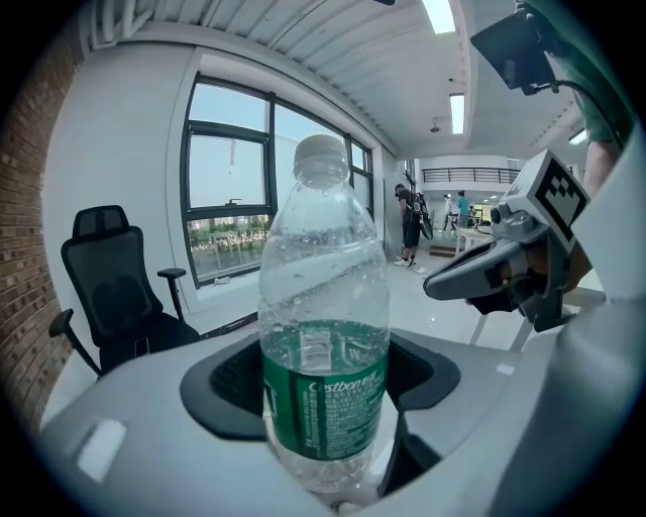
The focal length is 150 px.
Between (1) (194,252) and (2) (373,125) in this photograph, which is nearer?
(1) (194,252)

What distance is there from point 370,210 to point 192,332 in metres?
3.712

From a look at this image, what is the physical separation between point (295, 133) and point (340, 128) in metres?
1.110

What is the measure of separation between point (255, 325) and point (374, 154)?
4.022m

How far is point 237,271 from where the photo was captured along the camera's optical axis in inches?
57.45

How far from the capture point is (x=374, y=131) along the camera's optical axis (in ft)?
8.376

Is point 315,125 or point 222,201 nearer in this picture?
point 222,201

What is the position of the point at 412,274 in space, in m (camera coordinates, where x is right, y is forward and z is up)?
(1.453, 2.225, -0.254)

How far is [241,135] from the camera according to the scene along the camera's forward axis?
120.3 centimetres

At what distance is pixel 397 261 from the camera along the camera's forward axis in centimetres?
277.8

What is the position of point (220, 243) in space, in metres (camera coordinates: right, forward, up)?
(-0.988, 1.328, 0.142)

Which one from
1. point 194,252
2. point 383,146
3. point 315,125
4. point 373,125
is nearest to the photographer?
point 194,252

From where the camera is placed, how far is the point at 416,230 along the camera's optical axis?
2409 millimetres

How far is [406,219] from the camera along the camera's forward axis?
8.123 feet

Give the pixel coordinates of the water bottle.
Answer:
(323, 303)

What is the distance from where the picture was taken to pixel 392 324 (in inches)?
47.06

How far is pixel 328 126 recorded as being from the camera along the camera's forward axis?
2.115 m

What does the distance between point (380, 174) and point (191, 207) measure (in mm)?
3587
